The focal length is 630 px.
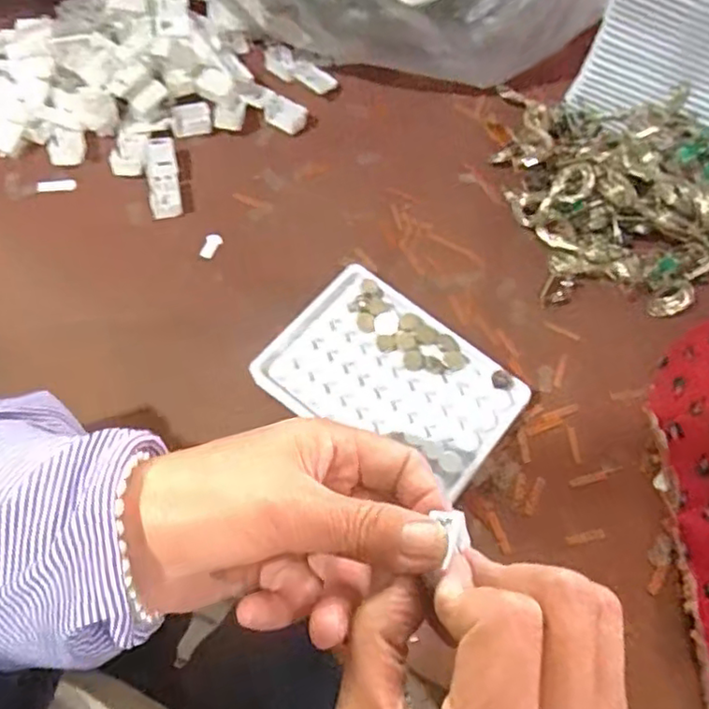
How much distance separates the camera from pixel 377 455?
26.6 centimetres

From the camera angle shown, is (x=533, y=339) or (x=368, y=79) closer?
(x=533, y=339)

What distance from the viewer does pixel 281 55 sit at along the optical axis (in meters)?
0.469

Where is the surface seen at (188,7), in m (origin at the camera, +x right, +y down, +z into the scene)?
(-0.124, -0.260, 0.473)

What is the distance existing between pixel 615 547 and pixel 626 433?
6.5cm

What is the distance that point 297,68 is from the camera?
1.530 feet

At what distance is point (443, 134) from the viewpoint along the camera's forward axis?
0.459m

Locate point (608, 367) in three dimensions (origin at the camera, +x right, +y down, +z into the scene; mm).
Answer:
(153, 8, 380)

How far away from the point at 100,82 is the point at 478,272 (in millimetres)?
281

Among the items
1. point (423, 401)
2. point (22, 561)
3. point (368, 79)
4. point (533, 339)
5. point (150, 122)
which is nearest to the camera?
point (22, 561)

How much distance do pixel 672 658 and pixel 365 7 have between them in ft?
1.370

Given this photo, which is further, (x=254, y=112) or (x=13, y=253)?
(x=254, y=112)

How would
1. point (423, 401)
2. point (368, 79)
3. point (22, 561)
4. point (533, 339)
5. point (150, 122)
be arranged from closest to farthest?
point (22, 561) → point (423, 401) → point (533, 339) → point (150, 122) → point (368, 79)

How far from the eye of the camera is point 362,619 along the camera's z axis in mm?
217

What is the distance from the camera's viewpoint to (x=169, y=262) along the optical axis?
39.7cm

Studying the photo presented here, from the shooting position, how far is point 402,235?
418 millimetres

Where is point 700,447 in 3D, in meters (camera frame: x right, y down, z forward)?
(0.194, 0.052, 0.354)

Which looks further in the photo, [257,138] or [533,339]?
[257,138]

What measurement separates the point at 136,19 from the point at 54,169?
0.441 ft

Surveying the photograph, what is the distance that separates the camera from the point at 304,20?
40.8 cm

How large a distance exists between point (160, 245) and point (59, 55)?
15.9cm

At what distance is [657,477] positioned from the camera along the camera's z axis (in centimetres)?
35.1

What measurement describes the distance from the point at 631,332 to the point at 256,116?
291 millimetres
